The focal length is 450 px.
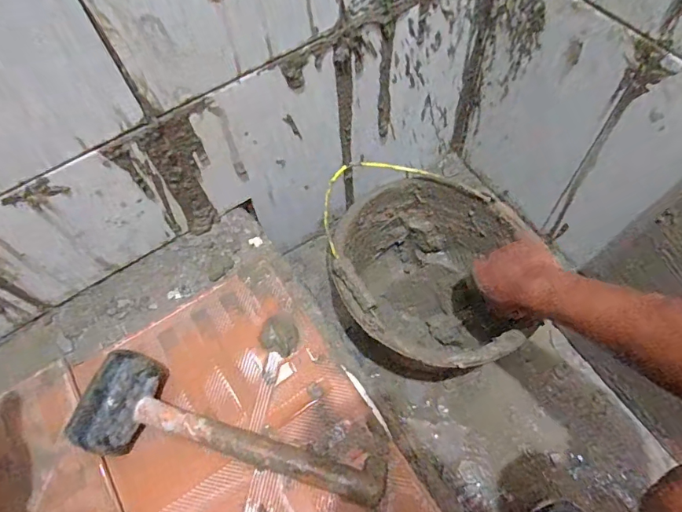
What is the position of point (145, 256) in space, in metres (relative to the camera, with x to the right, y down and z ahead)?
(-0.267, 0.001, 0.612)

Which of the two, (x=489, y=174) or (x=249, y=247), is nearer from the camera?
(x=249, y=247)

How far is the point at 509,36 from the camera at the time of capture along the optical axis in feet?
2.117

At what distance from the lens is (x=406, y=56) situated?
63.3cm

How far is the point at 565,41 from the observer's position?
573mm

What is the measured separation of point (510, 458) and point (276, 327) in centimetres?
39.6

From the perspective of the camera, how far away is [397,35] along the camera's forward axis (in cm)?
59.4

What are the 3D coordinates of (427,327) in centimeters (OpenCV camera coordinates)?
(13.4, 11.1, 69.3)

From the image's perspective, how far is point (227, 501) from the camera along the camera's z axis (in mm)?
428

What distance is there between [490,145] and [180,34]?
566 mm

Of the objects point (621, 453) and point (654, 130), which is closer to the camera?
point (654, 130)

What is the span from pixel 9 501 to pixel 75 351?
0.167 meters

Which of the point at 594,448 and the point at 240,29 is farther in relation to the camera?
the point at 594,448

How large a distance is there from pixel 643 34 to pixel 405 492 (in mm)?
542

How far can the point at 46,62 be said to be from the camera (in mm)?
380

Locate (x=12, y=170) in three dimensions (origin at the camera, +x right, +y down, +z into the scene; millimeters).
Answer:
(-315, -83, 430)

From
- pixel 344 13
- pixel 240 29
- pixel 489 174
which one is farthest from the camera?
pixel 489 174

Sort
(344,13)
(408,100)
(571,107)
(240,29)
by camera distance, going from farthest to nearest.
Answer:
(408,100) → (571,107) → (344,13) → (240,29)

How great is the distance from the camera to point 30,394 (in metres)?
0.487

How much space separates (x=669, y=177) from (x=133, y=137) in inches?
24.37

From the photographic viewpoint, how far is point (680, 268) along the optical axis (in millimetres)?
536

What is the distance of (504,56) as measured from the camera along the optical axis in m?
0.672

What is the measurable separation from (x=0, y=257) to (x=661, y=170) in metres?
0.768
